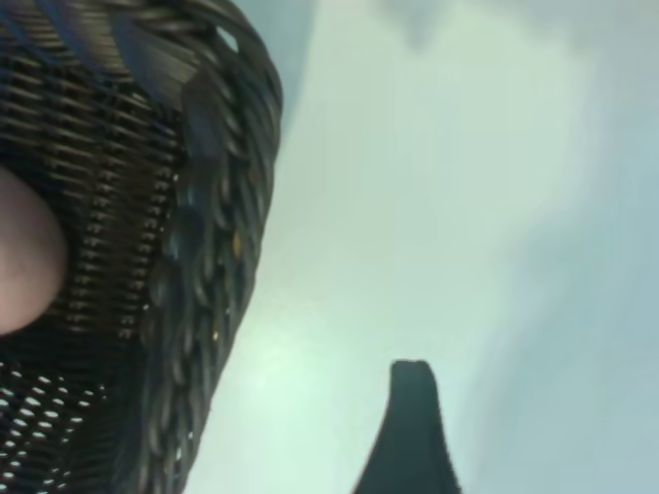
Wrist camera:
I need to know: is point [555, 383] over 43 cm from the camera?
Nope.
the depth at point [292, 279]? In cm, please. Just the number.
24
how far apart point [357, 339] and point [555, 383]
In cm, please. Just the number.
9
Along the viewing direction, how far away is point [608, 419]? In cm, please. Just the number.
24
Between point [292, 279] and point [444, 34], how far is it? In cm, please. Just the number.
12
